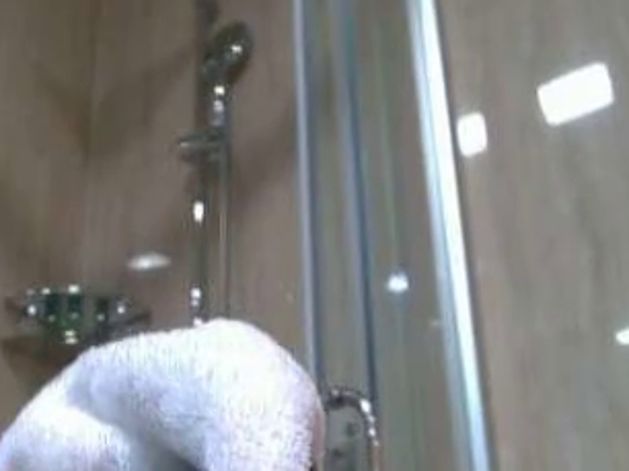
what is distance of the surface at (218,33) to the camera
Tell me briefly.

Maybe 1.49 m.

what is distance of the towel at (173,435) to the camera
Tell me briefly.

Maybe 0.20 m.

what is distance of the surface at (560,443) to the camera
Tell me briefly.

Maybe 0.98 m.

what is distance of the surface at (130,280) to the camera
Tell me briefly.

Maybe 1.43 m.

what is distance of the surface at (144,52) to the camera
Tell me briefly.

Maybe 1.60 m.

what is distance of the surface at (243,40) to the camera
Tell me briefly.

Maybe 1.45 m.

